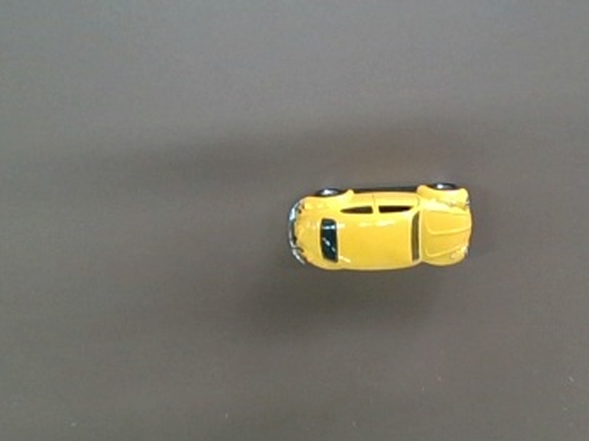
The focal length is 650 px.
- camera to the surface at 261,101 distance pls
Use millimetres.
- 380 millimetres
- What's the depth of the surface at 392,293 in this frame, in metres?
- 0.417 metres
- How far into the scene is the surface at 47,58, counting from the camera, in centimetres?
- 37.4 centimetres
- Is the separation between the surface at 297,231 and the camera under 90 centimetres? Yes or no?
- yes
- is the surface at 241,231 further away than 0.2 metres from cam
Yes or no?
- yes
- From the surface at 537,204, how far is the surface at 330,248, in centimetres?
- 13.4 centimetres
